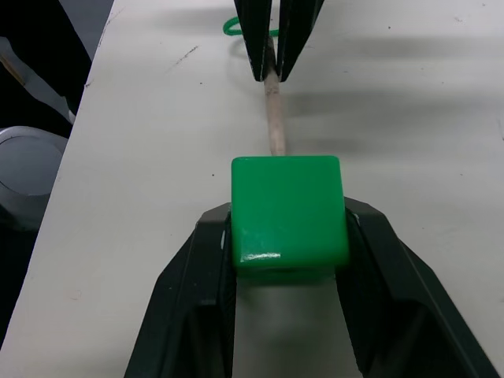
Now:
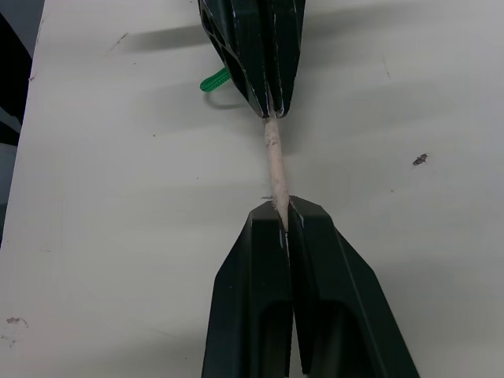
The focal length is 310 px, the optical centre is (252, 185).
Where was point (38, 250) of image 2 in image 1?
[62, 291]
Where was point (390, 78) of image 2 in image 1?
[502, 144]
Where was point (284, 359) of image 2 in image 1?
on the gripper
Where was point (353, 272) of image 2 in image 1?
on the gripper
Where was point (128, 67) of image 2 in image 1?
[192, 85]
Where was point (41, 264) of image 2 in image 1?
[63, 309]
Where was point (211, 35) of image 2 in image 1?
moved
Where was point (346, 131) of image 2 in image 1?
[442, 205]
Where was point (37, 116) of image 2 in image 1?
[86, 127]
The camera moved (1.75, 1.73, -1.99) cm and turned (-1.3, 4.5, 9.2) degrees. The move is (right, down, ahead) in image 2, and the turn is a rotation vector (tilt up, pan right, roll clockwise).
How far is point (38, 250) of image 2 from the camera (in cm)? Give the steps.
Match in image 1: (62, 291)
Lens distortion: small
With the camera's turn undone = (62, 291) rotated by (1.3, -4.5, -9.2) degrees = (49, 321)
Disparity in y = 321 - 250 = 71 px
Pixels from centre = 321 - 185 = 136 px
Depth = (focal length * move down - pixels from centre * move ahead) / disparity = (310 * 1.73 - 136 * (-1.99)) / 71 = (536.3 - (-270.64)) / 71 = 806.94 / 71 = 11.4 cm
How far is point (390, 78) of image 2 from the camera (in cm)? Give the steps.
Match in image 1: (502, 144)
Lens distortion: small
With the camera's turn undone = (502, 144) rotated by (1.3, -4.5, -9.2) degrees = (456, 104)
Disparity in x = 456 - 390 = 66 px
Pixels from centre = 456 - 252 = 204 px
Depth = (focal length * move right - pixels from centre * move ahead) / disparity = (310 * 1.75 - 204 * (-1.99)) / 66 = (542.5 - (-405.96)) / 66 = 948.46 / 66 = 14.4 cm
